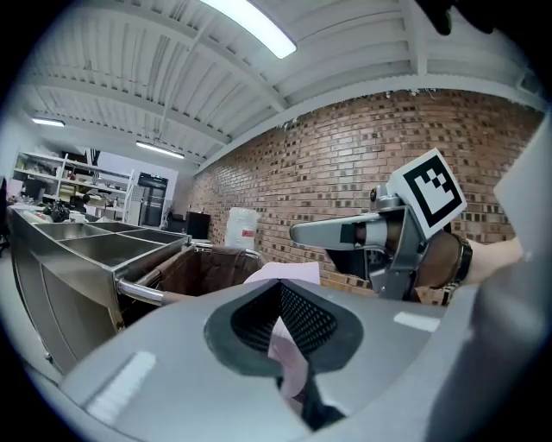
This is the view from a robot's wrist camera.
In this image, is the spot at pixel column 312, row 326 over 2.8 centimeters away from the camera? Return a boolean.
True
The spot at pixel column 182, row 260 and the spot at pixel column 304, row 312: which one is nearer to the camera?
spot at pixel column 304, row 312
please estimate depth for the spot at pixel column 229, row 255
Measure in centimeters. Digits only.
51.9
Is the spot at pixel column 289, row 323 more than 7 centimeters from where the picture was taken? Return a boolean.
True
Is the spot at pixel column 300, row 335 nearer than 4 centimeters to the camera or not? Return a boolean.
False
In this picture, how far from the camera is the spot at pixel column 214, row 254? Measure in centimeters. Digits only.
50.3
How far from the spot at pixel column 289, row 323 is the spot at pixel column 312, row 326? Measure in centimeters. Digits only.
3.1
